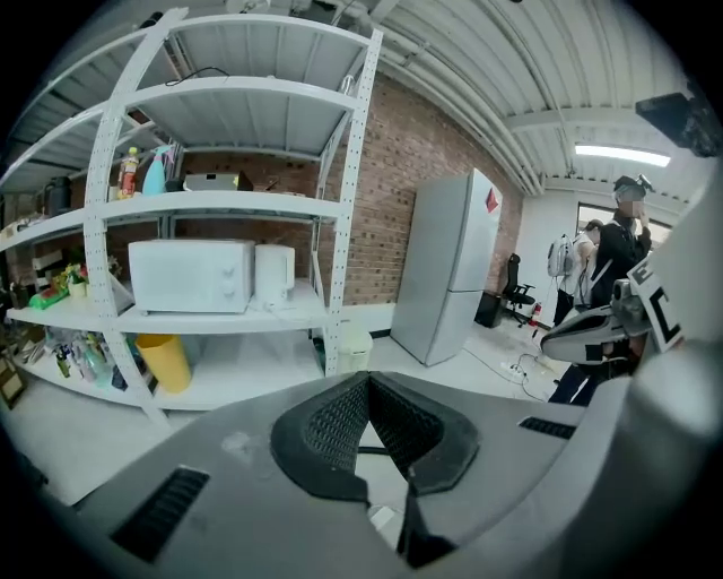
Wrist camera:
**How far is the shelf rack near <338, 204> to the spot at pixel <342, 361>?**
about 73.7 cm

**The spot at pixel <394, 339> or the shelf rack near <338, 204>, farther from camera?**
the spot at pixel <394, 339>

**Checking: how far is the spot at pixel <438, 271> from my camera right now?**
about 117.9 cm

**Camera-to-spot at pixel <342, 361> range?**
about 85.3 cm

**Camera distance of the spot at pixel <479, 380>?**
about 115.7 cm

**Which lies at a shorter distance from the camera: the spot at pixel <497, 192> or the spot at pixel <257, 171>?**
the spot at pixel <257, 171>

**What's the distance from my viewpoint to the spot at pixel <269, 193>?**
about 43.4 cm

